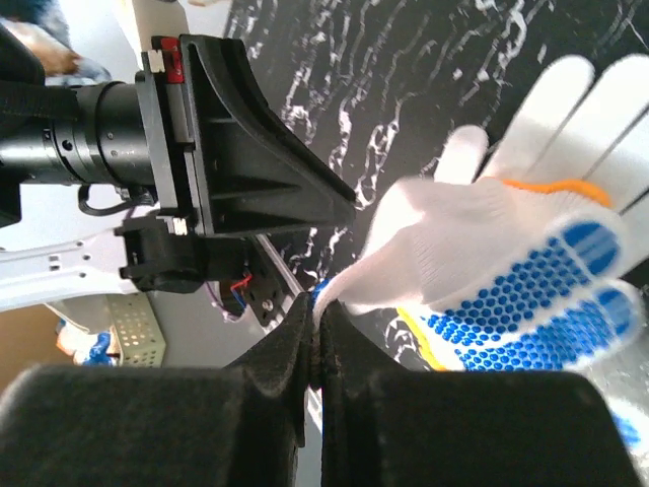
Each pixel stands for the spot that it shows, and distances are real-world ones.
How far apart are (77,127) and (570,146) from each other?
275 mm

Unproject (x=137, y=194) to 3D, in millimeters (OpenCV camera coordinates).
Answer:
(-111, -32, 235)

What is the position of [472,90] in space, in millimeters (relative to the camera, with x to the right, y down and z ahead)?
(106, -113, 285)

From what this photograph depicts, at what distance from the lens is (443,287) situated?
0.585 ft

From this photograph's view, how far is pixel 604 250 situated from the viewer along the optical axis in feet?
0.674

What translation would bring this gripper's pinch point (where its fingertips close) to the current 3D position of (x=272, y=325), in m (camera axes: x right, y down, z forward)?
(-0.062, 0.074, 0.336)

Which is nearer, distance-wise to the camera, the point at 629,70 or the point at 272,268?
the point at 629,70

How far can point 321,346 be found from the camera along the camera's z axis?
0.320 ft

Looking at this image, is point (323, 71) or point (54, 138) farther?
point (323, 71)

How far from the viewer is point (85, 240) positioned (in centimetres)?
40.6

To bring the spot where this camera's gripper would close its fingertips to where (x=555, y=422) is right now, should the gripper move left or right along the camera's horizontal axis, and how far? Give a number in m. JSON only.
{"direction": "right", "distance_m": 0.020}

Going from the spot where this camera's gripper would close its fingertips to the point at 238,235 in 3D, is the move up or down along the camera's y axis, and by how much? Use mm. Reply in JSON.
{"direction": "up", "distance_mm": 26}

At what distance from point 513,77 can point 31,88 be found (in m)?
0.278

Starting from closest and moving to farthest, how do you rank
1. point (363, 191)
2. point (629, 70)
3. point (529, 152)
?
point (629, 70) < point (529, 152) < point (363, 191)

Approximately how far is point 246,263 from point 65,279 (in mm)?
196

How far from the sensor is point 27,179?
0.751ft

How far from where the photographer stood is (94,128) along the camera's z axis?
0.205m

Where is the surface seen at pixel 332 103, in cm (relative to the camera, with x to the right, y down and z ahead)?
(0.7, -14.5, 40.0)

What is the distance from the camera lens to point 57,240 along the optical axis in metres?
0.685

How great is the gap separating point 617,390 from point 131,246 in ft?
1.392

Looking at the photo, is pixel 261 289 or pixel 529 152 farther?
pixel 261 289

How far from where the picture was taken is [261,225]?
22.6 cm

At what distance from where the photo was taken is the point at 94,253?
15.87 inches

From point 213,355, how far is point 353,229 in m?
0.363

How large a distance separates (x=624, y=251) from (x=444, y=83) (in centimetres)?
17.1

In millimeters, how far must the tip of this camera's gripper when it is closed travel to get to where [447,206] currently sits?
79

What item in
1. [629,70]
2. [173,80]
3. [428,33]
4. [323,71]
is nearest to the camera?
[173,80]
